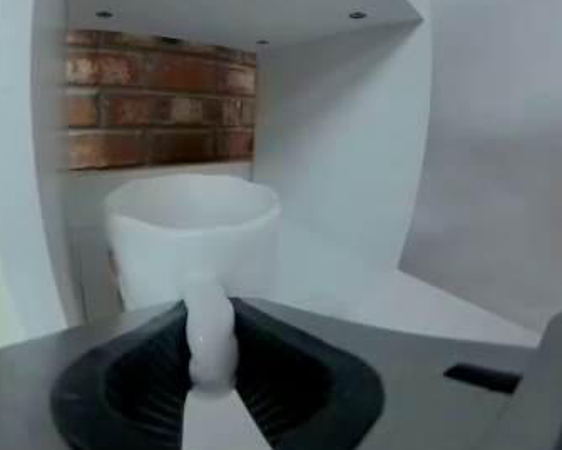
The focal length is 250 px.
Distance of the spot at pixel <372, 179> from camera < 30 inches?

Yes

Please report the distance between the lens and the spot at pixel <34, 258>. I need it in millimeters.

Around 50 millimeters.

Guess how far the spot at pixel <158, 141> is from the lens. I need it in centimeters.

The camera is 34 centimeters from the spot at pixel <158, 141>.

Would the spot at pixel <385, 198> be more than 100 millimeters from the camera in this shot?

Yes

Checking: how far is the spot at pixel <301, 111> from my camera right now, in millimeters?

Roughly 297 millimeters from the viewpoint.

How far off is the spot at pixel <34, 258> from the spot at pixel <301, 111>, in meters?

roughly 0.31 meters

